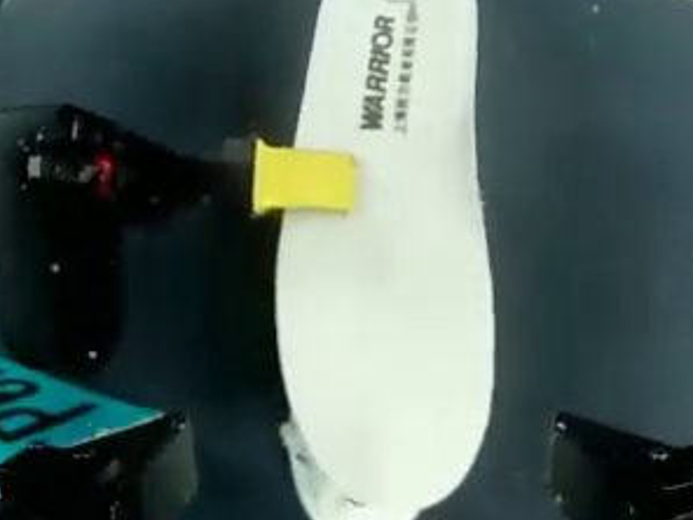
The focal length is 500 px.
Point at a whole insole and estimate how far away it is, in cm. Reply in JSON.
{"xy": [389, 216], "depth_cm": 18.5}
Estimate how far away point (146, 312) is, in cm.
35.6
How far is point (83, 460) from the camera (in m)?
0.071
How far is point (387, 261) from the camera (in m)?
0.185
